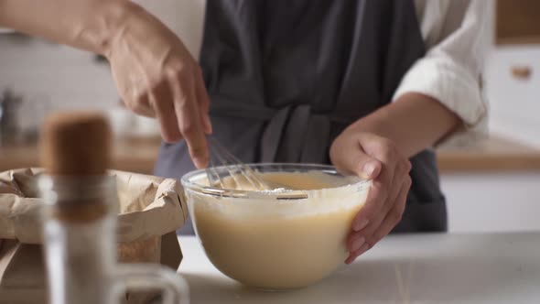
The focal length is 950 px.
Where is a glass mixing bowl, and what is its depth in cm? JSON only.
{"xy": [276, 226], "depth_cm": 95.5}
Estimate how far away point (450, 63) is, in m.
1.264
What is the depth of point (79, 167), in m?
0.647
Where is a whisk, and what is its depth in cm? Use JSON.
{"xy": [232, 169], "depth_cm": 108.7}
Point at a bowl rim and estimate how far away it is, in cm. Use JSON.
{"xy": [264, 195], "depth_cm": 94.7}
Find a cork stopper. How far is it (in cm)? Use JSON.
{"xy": [76, 144], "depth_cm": 64.1}
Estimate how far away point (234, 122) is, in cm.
131.1
